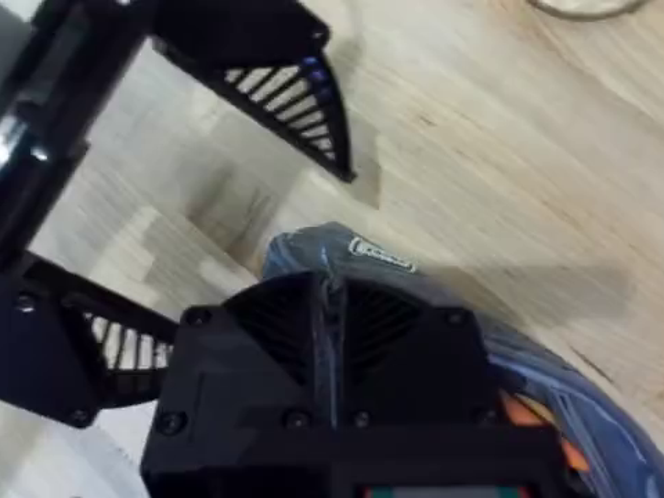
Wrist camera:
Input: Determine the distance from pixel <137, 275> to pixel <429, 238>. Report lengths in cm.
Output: 18.9 cm.
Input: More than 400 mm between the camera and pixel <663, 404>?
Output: No.
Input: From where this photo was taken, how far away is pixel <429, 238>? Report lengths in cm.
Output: 31.1 cm.
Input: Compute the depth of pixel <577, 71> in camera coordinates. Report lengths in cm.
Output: 31.1 cm.
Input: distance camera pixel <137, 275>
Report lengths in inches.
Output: 13.0 in.
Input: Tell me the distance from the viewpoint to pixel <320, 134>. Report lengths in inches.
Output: 8.6 in.
